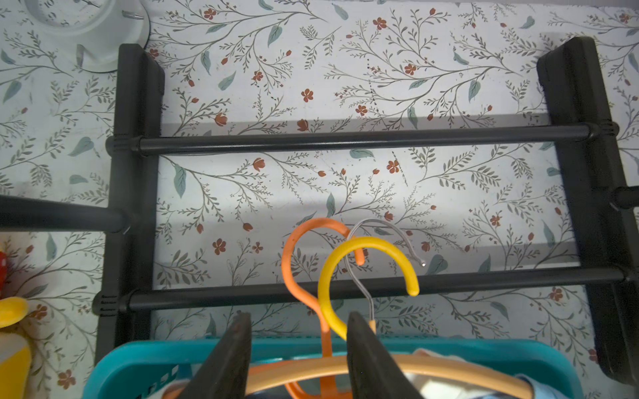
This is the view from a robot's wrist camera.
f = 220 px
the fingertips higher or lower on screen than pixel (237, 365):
higher
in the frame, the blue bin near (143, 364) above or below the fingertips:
below
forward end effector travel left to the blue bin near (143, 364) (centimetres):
3
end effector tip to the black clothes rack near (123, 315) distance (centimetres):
23
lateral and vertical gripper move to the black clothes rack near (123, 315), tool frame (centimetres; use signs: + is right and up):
(-18, -11)
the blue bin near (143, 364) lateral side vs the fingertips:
left
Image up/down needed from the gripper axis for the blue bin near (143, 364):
down
